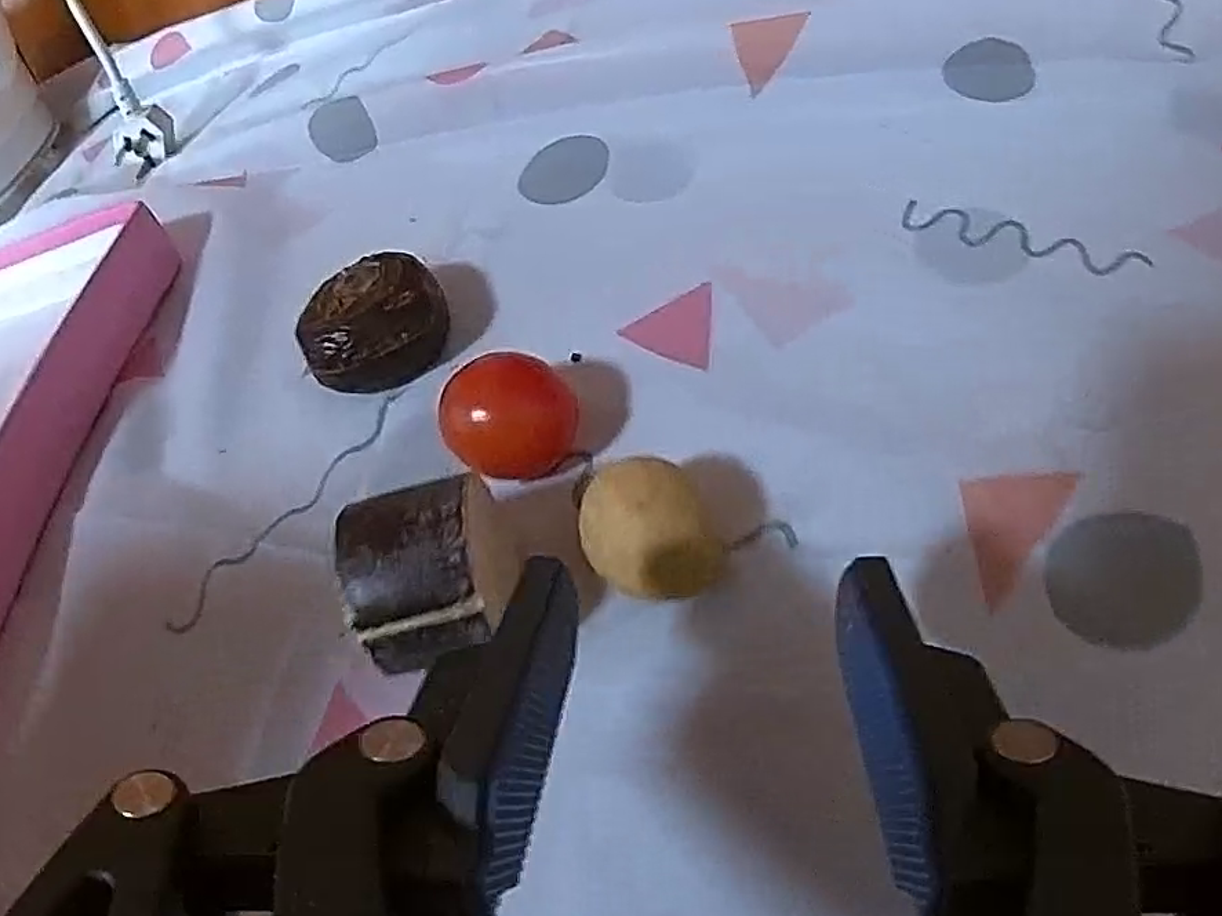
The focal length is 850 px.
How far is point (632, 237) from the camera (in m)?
0.237
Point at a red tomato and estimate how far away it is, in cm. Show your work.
Location: (511, 414)
Edge pixels: (438, 430), (582, 406)
Apparent size = sqrt((582 - 438)^2 + (430 - 406)^2) = 146 px
True size ≈ 3.2 cm
Distance = focal length * true size / apparent size = 850 * 3.2 / 146 = 18.6 cm
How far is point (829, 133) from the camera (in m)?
0.251
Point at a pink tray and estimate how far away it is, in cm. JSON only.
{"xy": [35, 384], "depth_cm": 19.3}
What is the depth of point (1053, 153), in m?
0.227
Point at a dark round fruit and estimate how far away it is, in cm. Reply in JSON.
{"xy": [375, 322], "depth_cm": 20.5}
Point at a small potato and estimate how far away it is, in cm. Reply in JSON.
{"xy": [651, 529], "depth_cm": 14.8}
